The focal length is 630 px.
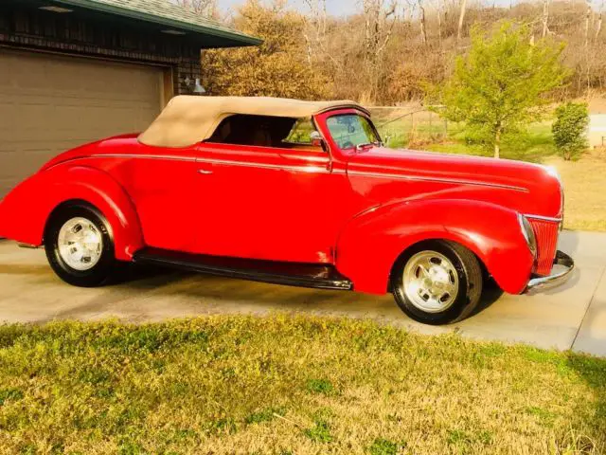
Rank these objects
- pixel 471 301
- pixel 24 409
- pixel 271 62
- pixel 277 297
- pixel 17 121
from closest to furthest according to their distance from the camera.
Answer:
pixel 24 409
pixel 471 301
pixel 277 297
pixel 17 121
pixel 271 62

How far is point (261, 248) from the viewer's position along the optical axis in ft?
19.0

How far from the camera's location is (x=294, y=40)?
2748 centimetres

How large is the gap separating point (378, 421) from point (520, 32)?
68.0ft

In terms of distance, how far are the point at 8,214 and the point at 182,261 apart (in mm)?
2152

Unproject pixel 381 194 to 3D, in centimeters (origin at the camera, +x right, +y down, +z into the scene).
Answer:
(67, -28, 548)

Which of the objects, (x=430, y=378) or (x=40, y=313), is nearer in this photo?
(x=430, y=378)

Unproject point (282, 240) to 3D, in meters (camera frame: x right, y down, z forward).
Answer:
(-0.18, 0.12, 5.73)

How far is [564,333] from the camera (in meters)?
5.06

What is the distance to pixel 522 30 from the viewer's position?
70.6 feet

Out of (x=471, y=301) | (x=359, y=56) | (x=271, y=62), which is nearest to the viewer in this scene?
(x=471, y=301)

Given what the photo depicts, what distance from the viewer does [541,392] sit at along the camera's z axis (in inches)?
151

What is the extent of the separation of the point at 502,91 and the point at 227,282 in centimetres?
1758

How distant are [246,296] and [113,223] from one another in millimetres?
1468

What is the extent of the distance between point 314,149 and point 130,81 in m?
6.62

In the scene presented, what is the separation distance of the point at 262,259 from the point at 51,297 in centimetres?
202

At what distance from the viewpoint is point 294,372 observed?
4145mm

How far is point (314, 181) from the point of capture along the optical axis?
5.59 metres

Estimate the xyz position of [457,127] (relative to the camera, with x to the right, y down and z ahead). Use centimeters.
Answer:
(624, -403, 2559)

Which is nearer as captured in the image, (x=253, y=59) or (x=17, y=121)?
(x=17, y=121)

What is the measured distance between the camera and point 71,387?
12.8 ft

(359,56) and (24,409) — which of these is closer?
(24,409)

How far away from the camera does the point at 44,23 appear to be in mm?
9375
